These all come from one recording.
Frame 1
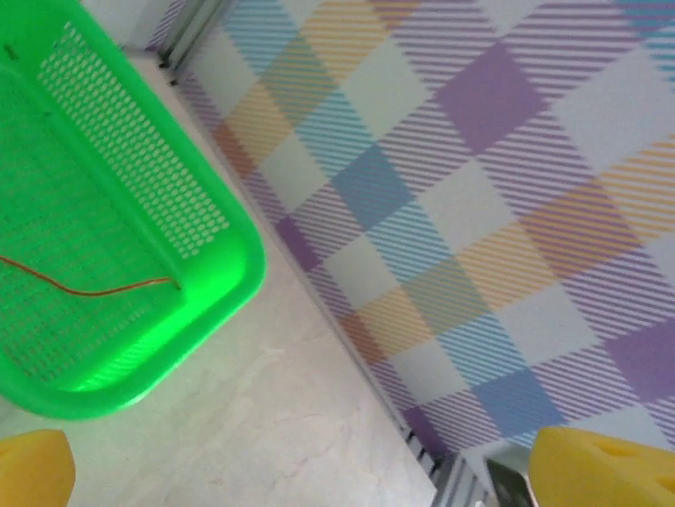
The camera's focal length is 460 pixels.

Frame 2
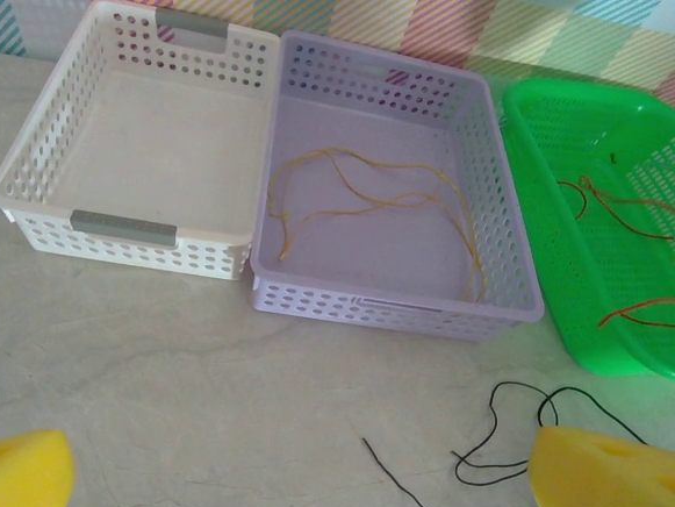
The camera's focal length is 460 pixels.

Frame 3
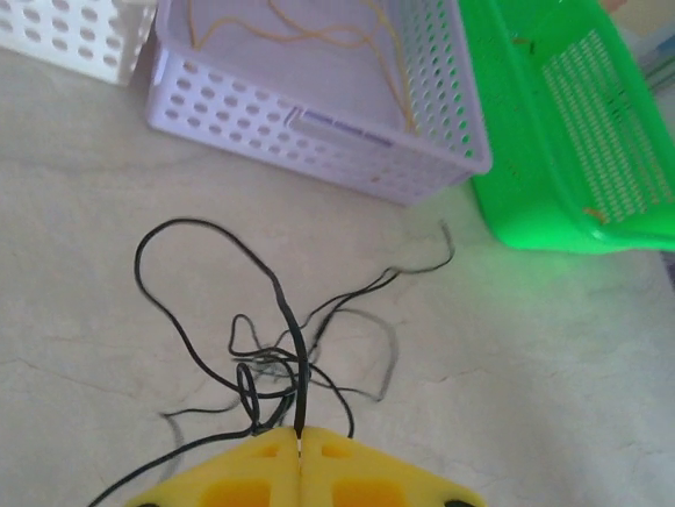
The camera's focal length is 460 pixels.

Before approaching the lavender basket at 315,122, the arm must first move 0.012 m to the right and 0.035 m up.
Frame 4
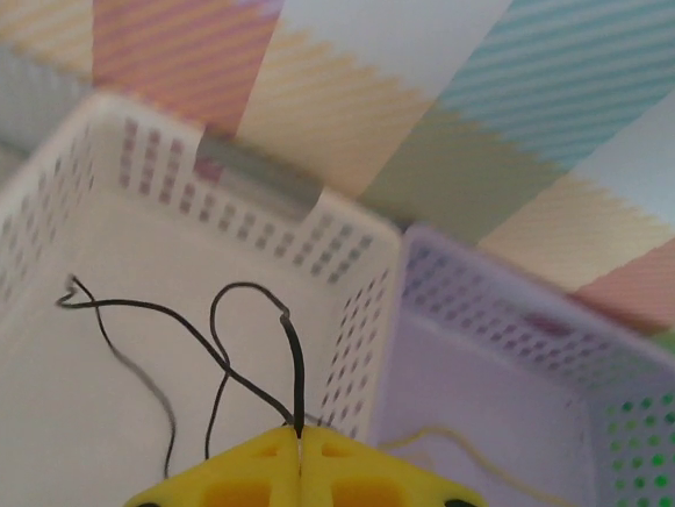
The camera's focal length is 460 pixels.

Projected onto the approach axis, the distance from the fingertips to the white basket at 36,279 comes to 0.176 m.
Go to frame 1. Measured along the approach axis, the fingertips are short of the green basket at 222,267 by 0.346 m.
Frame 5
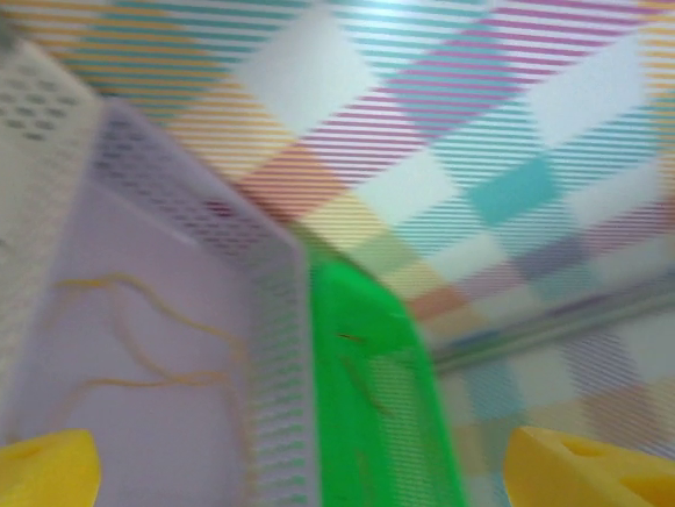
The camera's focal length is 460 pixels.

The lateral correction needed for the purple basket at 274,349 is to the left.
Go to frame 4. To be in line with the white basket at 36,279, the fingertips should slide 0.156 m to the left.
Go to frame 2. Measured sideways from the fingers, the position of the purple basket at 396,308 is 0.085 m to the right.
